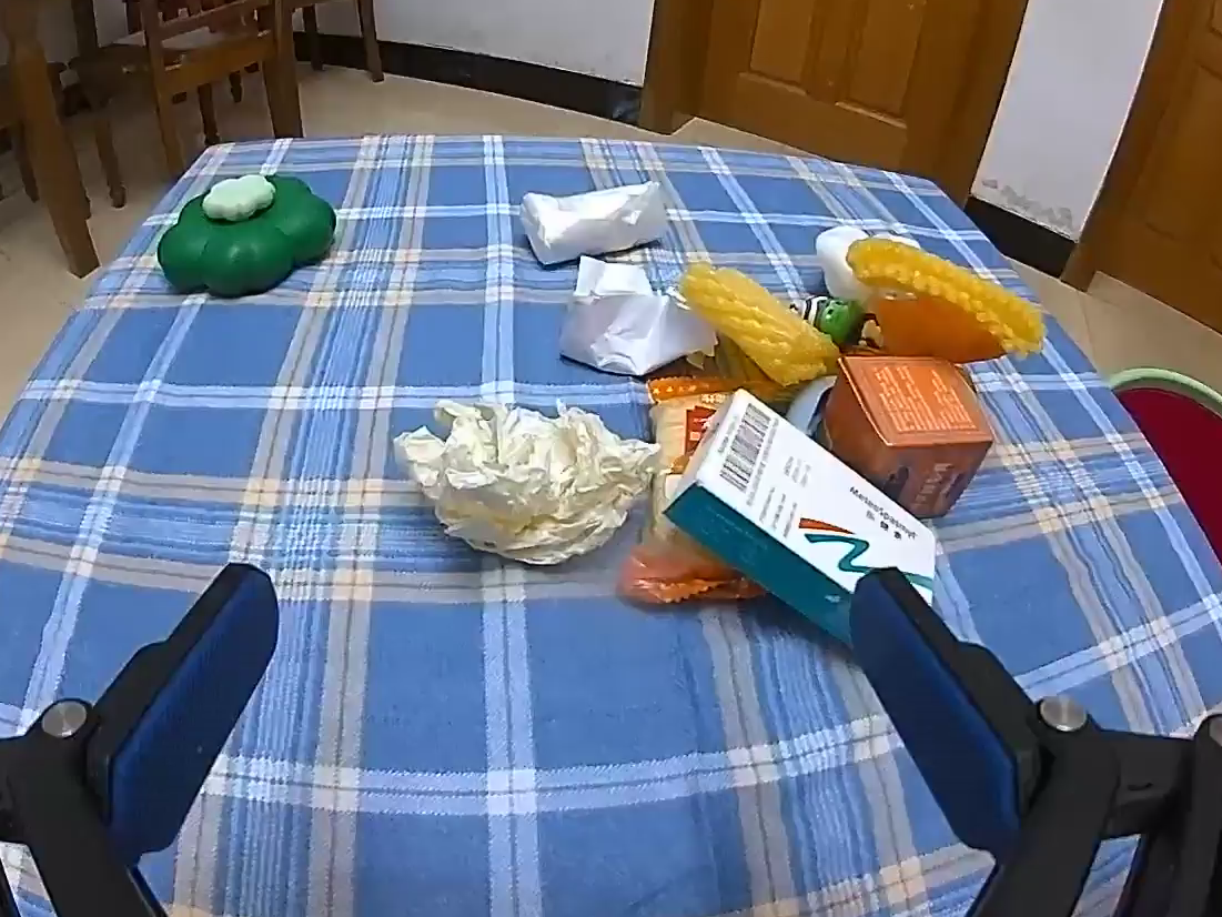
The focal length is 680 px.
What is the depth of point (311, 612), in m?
0.19
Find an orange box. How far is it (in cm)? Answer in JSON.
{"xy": [900, 417], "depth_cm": 20.9}
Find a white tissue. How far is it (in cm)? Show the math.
Location: (536, 489)
Edge pixels: (394, 440), (628, 507)
Apparent span = √((628 - 394)² + (507 - 440)²) = 243 px
Real span ≈ 7.3 cm
Depth = focal length · real span / apparent span = 680 · 7.3 / 243 = 20.4 cm
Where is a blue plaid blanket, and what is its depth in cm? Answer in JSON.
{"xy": [500, 814], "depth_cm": 15.1}
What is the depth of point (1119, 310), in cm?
148.4
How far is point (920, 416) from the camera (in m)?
0.21
